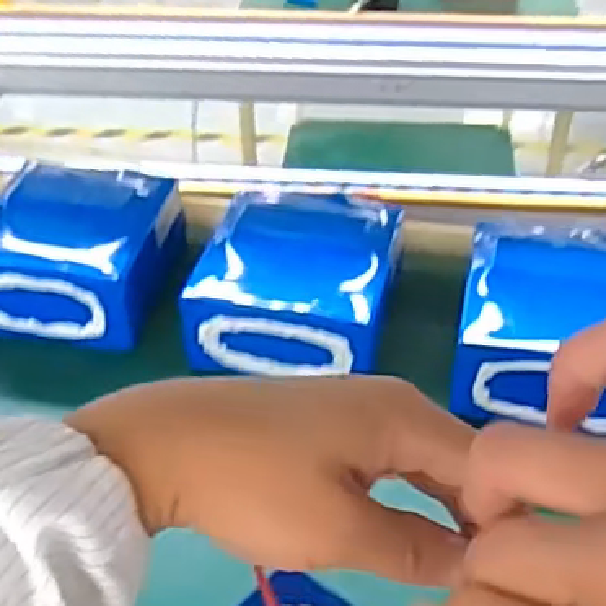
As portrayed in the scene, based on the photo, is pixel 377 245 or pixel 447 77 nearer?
pixel 377 245

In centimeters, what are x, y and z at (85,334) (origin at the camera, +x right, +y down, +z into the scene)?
(-16.8, 2.5, 70.1)

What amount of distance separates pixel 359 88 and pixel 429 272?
0.93 meters

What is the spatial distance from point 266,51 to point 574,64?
20.53 inches

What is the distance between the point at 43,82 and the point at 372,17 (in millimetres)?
564

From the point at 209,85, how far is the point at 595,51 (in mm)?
658

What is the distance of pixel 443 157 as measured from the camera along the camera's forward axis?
2237mm

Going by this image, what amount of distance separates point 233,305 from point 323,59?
3.415 feet

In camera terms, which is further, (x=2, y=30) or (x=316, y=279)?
(x=2, y=30)

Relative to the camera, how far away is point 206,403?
0.915 feet

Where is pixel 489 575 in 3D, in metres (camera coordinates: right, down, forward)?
(0.044, 0.065, 0.213)

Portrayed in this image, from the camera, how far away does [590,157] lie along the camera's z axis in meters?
2.20

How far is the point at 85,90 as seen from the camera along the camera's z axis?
1.57 meters

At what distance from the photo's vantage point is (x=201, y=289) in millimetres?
654

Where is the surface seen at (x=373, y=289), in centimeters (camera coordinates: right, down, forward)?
(5.2, -1.0, 66.2)

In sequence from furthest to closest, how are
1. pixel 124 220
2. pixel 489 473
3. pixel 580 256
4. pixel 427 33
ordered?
pixel 427 33 > pixel 124 220 > pixel 580 256 > pixel 489 473

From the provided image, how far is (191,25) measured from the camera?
5.204ft

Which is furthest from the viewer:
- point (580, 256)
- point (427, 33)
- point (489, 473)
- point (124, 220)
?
point (427, 33)

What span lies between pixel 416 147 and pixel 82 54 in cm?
93.1

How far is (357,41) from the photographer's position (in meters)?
1.56

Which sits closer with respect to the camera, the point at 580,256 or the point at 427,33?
the point at 580,256

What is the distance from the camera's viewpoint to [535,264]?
65.5 cm

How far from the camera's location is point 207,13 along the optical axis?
1589 mm
